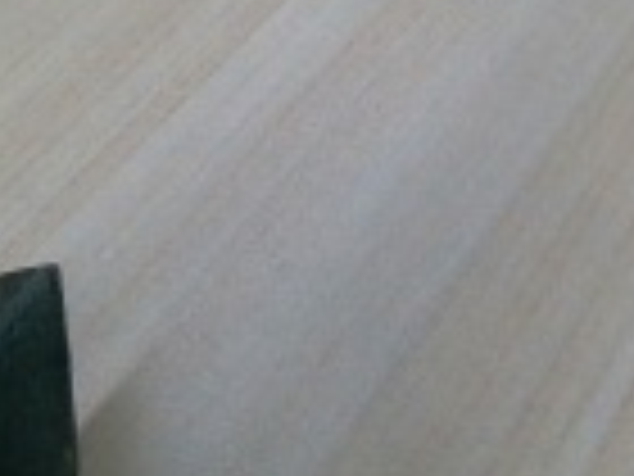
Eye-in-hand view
Q: Estimate how far from the lens point <305, 301> is. A rough figure will do. Use a full sentence.
A: Measured from the camera, point <305, 301> is 0.11 metres away.
Q: Is point <618, 215> more than 0.06 metres from where the picture was taken?
A: Yes.
Q: depth of point <446, 201>
A rough figure will do. Use a full sentence.
A: Looking through the camera, point <446, 201> is about 0.12 metres away.
Q: I want to know how far point <129, 83> is from the camera. A rough figure will do. Use a full sentence.
A: In camera coordinates, point <129, 83> has a depth of 0.13 metres.
Q: Between point <446, 201> and point <292, 251>, what's the distance? A rough figure will do. Use a full sentence.
A: Taking depth into account, point <446, 201> and point <292, 251> are 0.02 metres apart.
Q: From the camera, how far is point <328, 378>? A rough figure will do. Use a full sentence.
A: From the viewpoint of this photo, point <328, 378> is 0.11 metres away.
Q: Estimate the camera's range to point <292, 251>. A rough figure will do. Use a full sentence.
A: The distance between the camera and point <292, 251> comes out to 0.12 metres.
